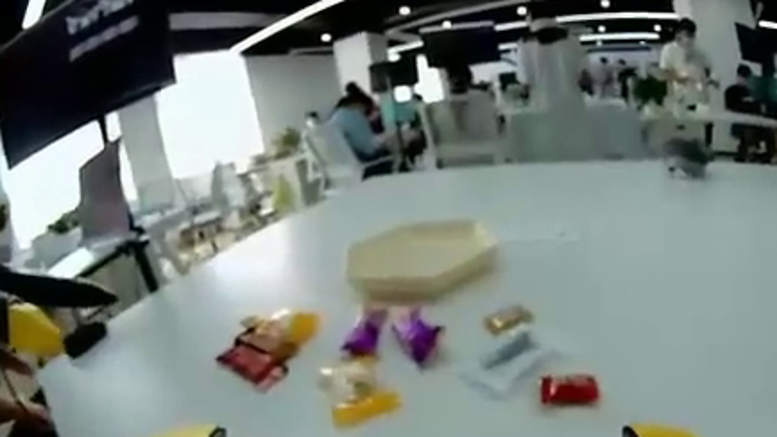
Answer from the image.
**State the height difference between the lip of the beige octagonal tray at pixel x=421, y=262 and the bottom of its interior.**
2.6 centimeters.

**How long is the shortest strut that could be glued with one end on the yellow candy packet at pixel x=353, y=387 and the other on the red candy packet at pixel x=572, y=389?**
10.8 centimeters.

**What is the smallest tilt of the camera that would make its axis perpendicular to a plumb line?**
15°.

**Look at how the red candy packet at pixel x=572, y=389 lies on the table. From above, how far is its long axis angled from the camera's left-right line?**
16°.

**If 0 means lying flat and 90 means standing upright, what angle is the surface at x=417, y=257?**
3°.

